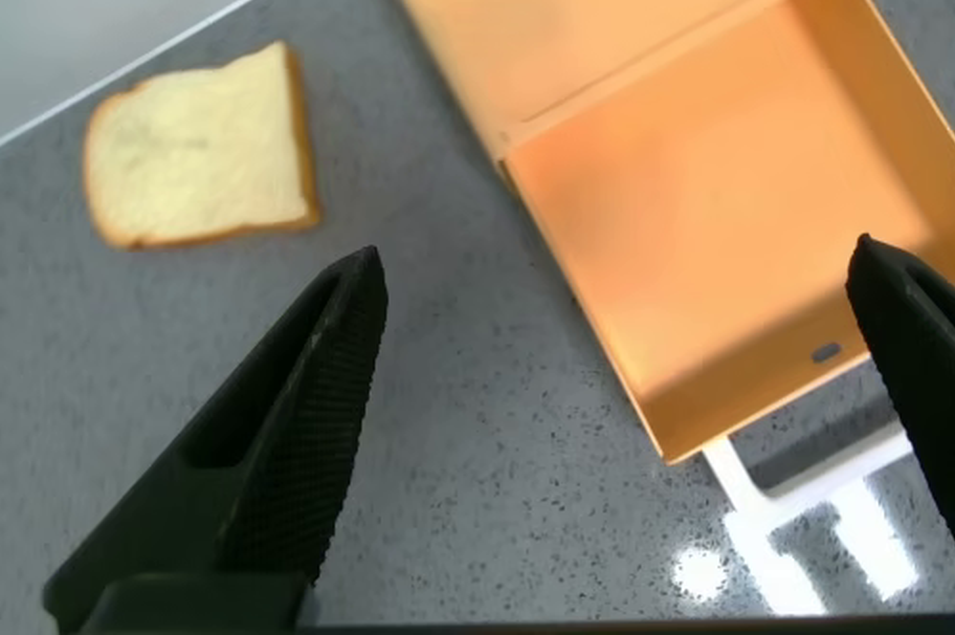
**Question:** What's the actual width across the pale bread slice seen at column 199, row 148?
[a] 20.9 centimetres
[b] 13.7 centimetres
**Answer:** b

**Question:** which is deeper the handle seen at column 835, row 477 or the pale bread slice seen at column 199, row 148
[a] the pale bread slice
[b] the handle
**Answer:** a

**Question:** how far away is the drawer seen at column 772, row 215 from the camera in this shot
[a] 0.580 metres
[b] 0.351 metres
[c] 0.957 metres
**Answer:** b

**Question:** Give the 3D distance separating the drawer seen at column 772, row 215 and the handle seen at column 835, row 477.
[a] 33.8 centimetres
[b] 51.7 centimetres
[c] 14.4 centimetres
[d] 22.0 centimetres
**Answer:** c

